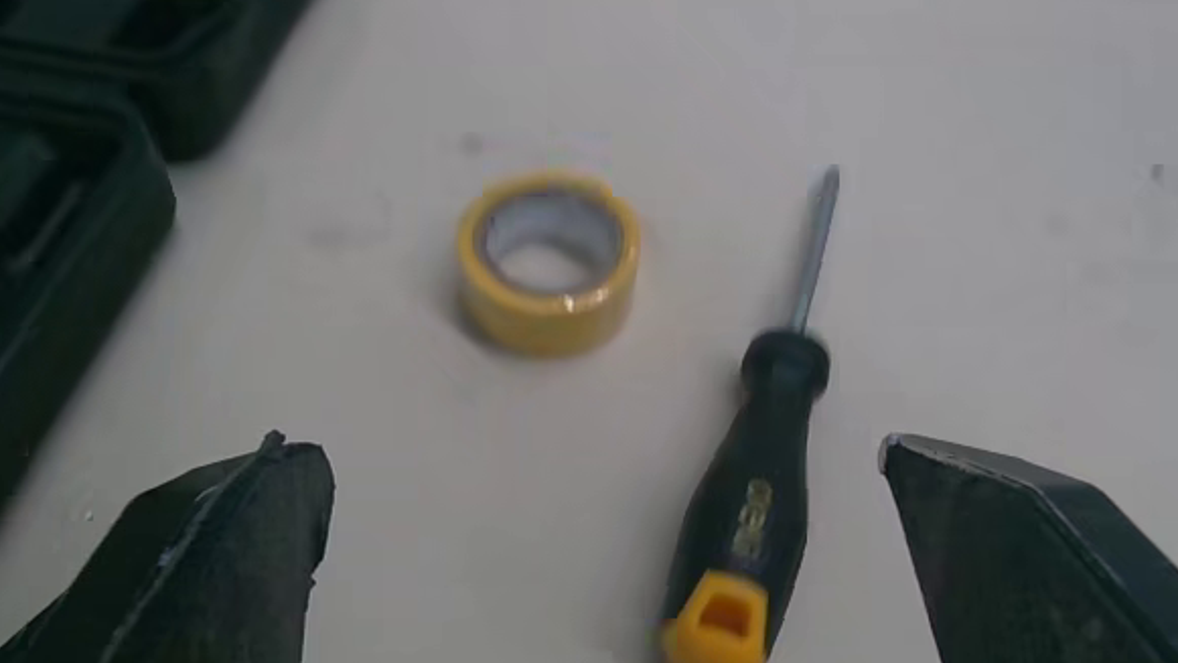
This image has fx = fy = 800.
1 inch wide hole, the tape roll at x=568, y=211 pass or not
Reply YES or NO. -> NO
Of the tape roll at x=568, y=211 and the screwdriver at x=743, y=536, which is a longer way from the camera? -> the tape roll
